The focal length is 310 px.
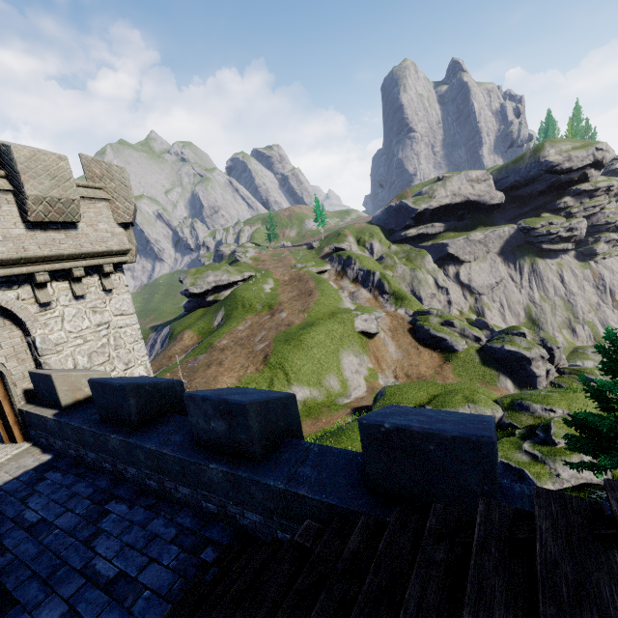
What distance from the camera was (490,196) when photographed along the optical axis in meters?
64.8

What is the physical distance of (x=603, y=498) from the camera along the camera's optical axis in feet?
50.7

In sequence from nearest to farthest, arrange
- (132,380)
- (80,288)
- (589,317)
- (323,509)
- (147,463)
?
(323,509)
(147,463)
(132,380)
(80,288)
(589,317)

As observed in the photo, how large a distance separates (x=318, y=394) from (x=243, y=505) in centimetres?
2753

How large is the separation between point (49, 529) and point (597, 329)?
81.9 m

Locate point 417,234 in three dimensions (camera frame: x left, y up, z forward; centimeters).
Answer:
(-2406, 1657, 6844)

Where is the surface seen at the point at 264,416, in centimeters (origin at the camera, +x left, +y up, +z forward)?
(68, -162, 465)

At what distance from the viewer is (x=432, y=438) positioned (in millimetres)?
3127

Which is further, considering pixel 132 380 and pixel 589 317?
pixel 589 317

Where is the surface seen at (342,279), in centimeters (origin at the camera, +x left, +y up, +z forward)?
(-620, 548, 5750)

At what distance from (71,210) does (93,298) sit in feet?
9.19

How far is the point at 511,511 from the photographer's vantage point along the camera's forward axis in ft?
6.96

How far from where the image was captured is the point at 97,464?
668 cm

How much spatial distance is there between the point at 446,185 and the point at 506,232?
1604 centimetres

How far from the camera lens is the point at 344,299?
4709 cm

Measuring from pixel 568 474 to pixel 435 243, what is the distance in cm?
5722

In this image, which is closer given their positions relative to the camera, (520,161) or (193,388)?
(193,388)

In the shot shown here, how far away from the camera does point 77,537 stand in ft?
16.6

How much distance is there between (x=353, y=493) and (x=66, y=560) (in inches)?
181

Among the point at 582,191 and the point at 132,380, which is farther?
the point at 582,191

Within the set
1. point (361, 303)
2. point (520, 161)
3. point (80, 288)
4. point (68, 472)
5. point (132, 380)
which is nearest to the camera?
point (132, 380)

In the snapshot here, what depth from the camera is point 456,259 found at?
66.7m

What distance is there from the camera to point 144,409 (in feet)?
20.1
